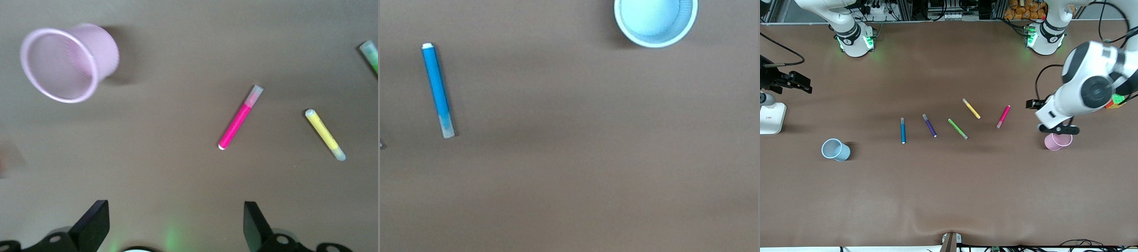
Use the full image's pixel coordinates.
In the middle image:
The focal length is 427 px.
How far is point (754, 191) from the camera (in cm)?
62.2
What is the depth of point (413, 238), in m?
0.652
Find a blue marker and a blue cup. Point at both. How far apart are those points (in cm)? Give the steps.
Blue marker: at (437, 89), depth ~ 57.9 cm
Blue cup: at (655, 6), depth ~ 55.1 cm
Offset across the image ~ 31.2 cm
Depth offset = 57.9 - 55.1 = 2.8 cm
Distance = sqrt(offset across the image**2 + depth offset**2) = sqrt(31.2**2 + 2.8**2) = 31.3 cm
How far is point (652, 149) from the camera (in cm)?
60.8
